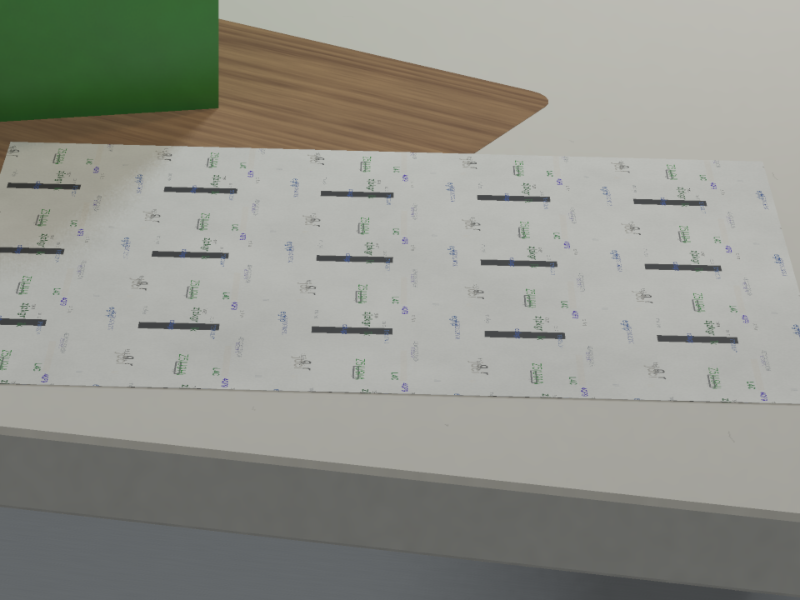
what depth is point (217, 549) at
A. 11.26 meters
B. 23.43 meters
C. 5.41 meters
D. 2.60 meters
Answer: D. 2.60 meters
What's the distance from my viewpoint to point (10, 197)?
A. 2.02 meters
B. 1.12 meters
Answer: B. 1.12 meters
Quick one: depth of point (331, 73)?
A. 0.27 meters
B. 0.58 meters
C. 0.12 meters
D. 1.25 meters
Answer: D. 1.25 meters
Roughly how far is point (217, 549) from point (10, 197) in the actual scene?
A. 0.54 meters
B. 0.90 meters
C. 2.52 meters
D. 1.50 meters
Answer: D. 1.50 meters
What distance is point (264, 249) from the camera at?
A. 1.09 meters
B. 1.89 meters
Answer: A. 1.09 meters
